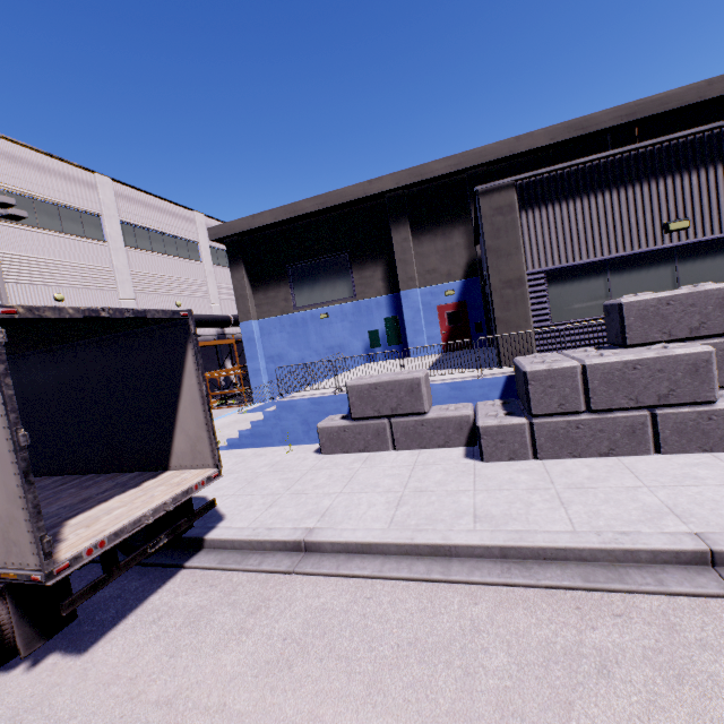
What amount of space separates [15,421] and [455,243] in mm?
17831

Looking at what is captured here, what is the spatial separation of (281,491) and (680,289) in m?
9.08

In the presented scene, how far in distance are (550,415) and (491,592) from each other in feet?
12.6

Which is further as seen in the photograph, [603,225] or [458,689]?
[603,225]

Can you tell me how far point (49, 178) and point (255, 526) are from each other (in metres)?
23.1

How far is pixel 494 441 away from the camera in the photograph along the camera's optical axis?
725cm

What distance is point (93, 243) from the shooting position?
68.4ft

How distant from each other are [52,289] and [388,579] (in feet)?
72.9

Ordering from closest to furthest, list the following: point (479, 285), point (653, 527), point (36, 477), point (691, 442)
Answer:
1. point (653, 527)
2. point (691, 442)
3. point (36, 477)
4. point (479, 285)

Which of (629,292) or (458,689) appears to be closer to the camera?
(458,689)

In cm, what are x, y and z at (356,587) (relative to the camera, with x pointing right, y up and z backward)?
(-7, -291, -466)

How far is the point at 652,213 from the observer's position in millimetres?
9102

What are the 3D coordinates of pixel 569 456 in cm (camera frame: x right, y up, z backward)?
(394, -179, -688)

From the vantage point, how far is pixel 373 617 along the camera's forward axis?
13.5 ft

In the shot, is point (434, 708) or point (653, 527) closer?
point (434, 708)

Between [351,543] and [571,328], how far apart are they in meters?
8.31

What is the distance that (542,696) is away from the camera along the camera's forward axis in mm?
3000

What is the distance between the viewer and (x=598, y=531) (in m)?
4.56

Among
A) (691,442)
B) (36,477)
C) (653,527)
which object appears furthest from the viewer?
(36,477)

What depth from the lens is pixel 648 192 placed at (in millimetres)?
9078

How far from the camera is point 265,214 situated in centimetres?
2014

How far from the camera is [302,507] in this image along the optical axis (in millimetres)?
6625

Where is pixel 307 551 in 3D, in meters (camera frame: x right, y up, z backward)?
(-0.83, -2.88, -5.50)
